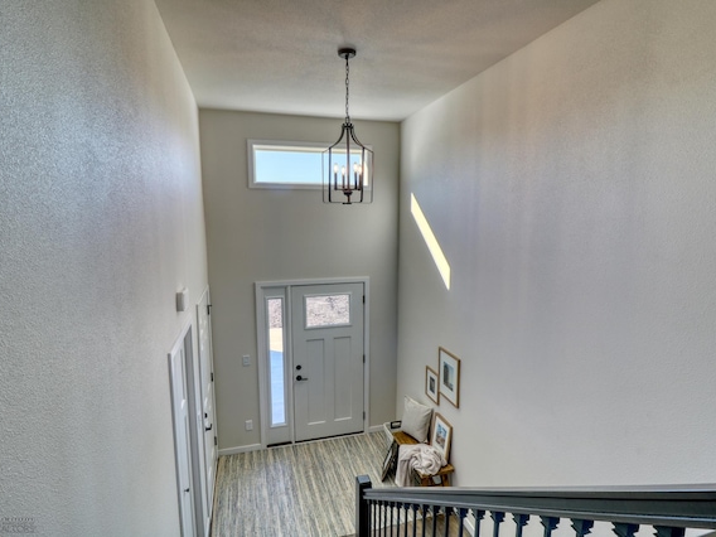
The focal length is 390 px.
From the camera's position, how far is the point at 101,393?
1.17 metres

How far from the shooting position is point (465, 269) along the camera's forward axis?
3.54m

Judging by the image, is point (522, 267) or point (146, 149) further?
point (522, 267)

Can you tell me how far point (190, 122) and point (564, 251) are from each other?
10.9 ft

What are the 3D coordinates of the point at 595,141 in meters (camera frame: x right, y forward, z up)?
(1.34, 2.15, 0.71)

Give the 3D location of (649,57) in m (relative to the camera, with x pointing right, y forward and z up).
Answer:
(1.40, 1.82, 1.01)

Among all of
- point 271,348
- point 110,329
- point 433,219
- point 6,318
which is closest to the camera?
point 6,318

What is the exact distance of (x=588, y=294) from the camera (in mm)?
2236

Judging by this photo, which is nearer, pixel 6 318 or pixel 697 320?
pixel 6 318

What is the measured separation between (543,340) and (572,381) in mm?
322

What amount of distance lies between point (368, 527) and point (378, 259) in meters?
3.16

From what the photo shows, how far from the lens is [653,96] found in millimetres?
1816

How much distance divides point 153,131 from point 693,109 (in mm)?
2511

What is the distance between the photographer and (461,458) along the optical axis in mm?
3711

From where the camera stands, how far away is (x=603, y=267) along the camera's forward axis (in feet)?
6.98

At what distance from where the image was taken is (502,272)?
119 inches

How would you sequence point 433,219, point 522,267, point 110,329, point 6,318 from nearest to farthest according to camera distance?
point 6,318, point 110,329, point 522,267, point 433,219

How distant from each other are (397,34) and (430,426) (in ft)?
12.5

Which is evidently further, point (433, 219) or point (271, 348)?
point (271, 348)

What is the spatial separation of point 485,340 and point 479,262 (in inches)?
26.3

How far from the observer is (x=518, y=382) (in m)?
2.86

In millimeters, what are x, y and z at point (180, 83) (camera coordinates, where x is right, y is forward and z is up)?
(-1365, 3007, 1427)

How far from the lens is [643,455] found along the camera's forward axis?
1904 millimetres
